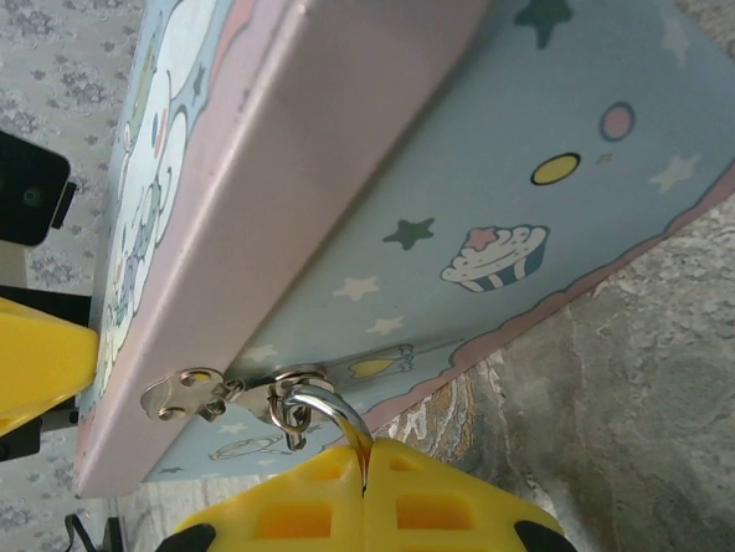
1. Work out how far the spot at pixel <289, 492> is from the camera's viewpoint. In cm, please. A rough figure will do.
Somewhere near 7 centimetres.
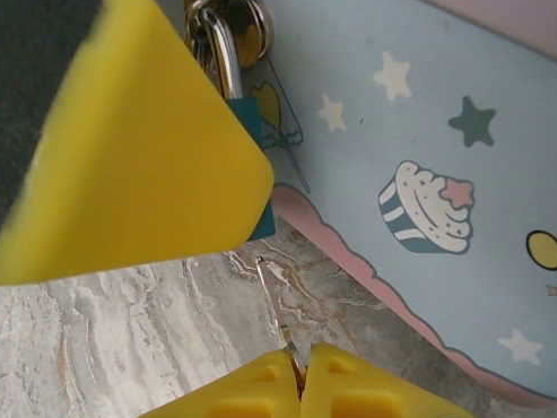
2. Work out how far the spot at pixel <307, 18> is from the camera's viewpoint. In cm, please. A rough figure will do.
Somewhere near 8 centimetres.
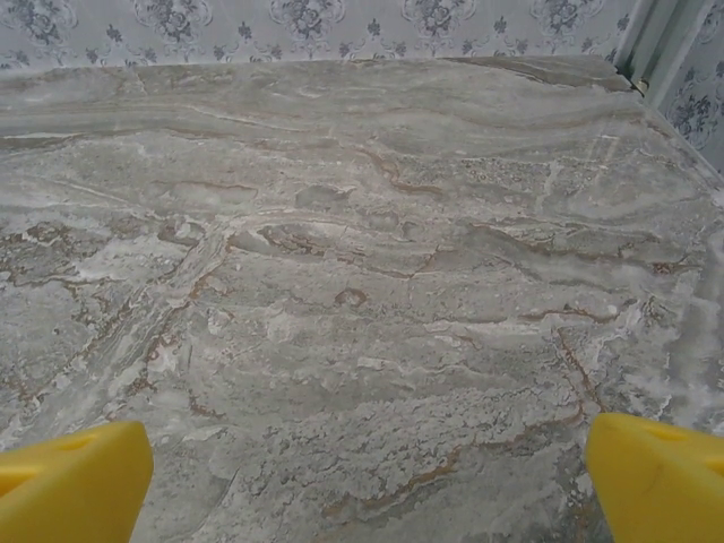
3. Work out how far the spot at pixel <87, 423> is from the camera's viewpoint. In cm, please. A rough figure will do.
Somewhere near 17 centimetres.
